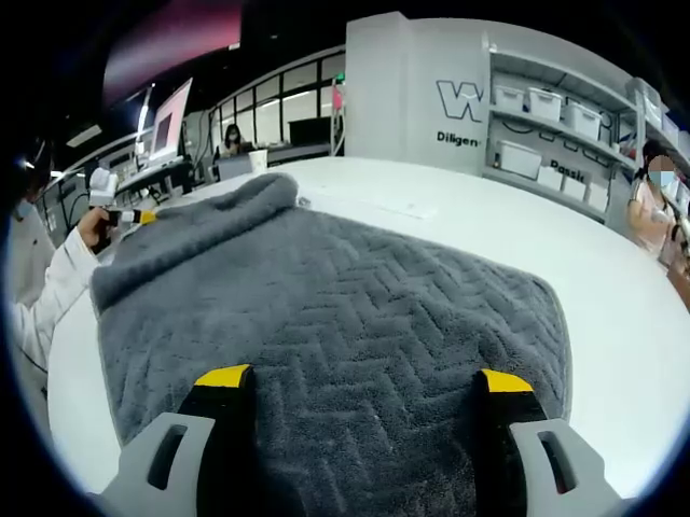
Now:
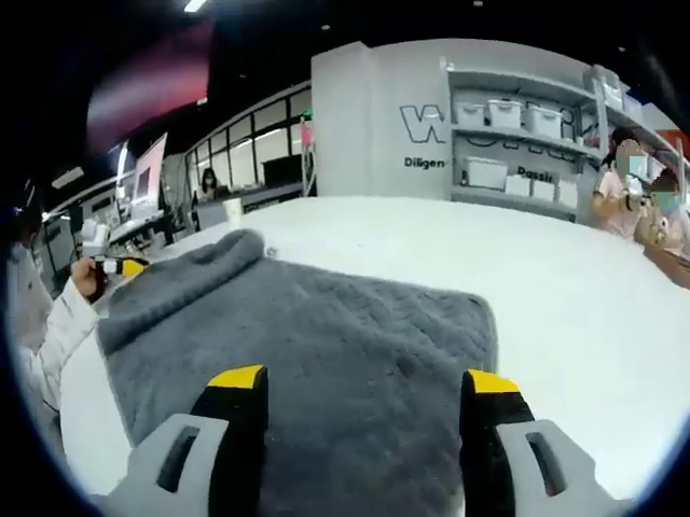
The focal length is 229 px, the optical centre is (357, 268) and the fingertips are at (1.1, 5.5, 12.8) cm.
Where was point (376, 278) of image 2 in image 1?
[433, 242]
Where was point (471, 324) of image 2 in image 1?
[540, 310]
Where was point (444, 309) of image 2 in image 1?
[512, 289]
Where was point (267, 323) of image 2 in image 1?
[305, 278]
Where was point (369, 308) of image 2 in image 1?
[433, 275]
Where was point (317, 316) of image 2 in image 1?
[372, 278]
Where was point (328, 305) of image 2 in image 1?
[384, 266]
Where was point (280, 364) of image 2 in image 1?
[320, 333]
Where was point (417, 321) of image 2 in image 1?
[491, 298]
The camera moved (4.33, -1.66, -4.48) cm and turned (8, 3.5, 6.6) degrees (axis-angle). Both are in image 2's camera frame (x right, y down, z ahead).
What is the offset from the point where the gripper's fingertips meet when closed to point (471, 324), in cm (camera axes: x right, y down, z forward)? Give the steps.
Same point in image 1: (540, 310)
Lens distortion: too large to triangulate
Depth ≈ 19.7 cm
Right of the camera ≈ 11.1 cm
Down from the camera ≈ 5.4 cm
From the fingertips = (right, down, depth) - fingertips = (11.1, 5.4, 19.7) - (1.1, 5.5, 12.8) = (10.0, -0.1, 6.9) cm
Between the fingers? no
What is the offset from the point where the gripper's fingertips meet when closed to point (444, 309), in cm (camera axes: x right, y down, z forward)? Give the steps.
Same point in image 1: (512, 289)
Lens distortion: too large to triangulate
Depth ≈ 22.3 cm
Right of the camera ≈ 9.1 cm
Down from the camera ≈ 4.3 cm
From the fingertips = (right, down, depth) - fingertips = (9.1, 4.3, 22.3) - (1.1, 5.5, 12.8) = (8.0, -1.2, 9.5) cm
Between the fingers? no
